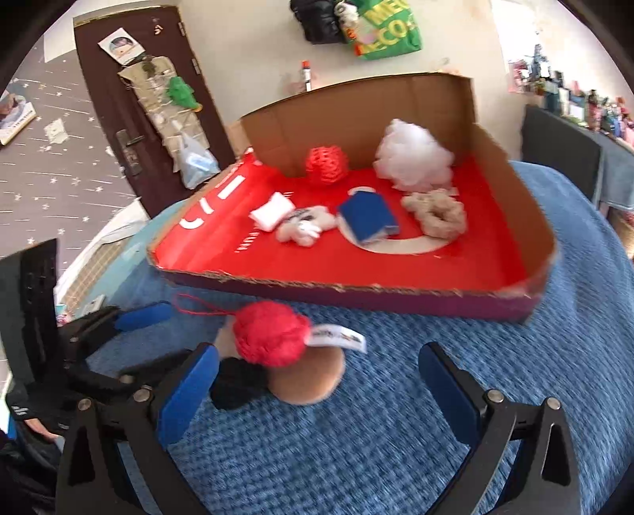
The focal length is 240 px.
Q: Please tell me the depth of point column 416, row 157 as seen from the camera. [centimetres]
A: 22.8 cm
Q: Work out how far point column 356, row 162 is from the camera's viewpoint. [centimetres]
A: 34.0 cm
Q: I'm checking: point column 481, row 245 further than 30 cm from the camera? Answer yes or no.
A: no
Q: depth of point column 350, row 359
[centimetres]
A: 14.9 cm
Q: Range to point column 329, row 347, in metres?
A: 0.149 m
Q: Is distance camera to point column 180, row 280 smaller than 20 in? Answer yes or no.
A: yes
